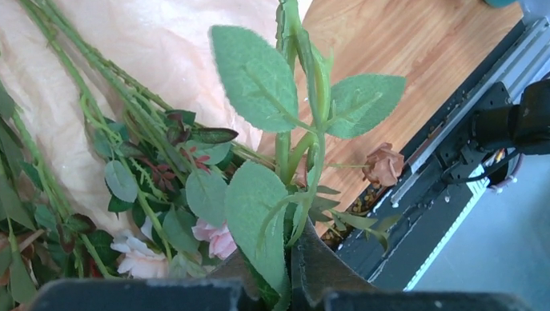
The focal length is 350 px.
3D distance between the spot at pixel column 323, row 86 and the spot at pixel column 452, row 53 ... 520 mm.
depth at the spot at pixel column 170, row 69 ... 346 mm.
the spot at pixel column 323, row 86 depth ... 99 mm.
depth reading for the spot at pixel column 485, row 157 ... 552 mm.
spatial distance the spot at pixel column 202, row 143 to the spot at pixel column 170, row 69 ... 95 mm.
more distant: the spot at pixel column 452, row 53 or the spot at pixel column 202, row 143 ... The spot at pixel column 452, row 53.
